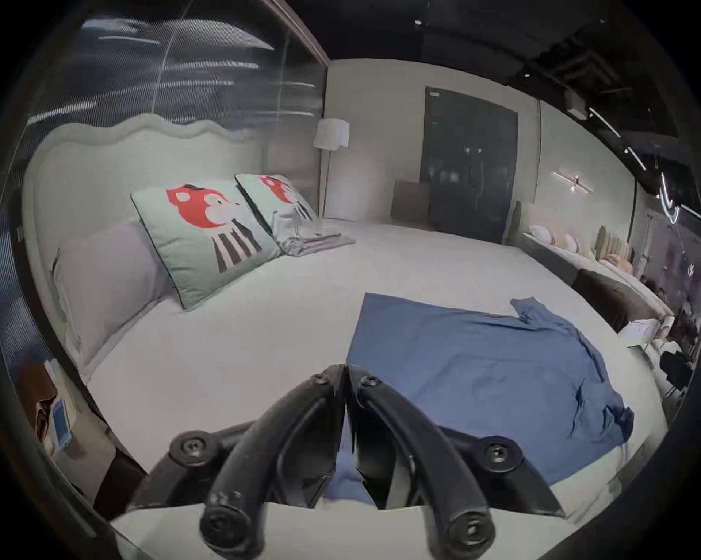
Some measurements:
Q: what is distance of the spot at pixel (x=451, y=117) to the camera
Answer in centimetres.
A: 202 cm
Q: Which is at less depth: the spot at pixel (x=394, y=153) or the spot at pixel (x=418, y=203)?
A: the spot at pixel (x=418, y=203)
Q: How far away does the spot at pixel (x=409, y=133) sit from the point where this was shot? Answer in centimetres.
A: 225 cm
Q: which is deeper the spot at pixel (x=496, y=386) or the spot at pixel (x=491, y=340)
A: the spot at pixel (x=491, y=340)
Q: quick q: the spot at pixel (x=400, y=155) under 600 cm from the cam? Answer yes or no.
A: yes
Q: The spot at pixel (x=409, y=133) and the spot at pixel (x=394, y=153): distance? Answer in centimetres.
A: 36 cm
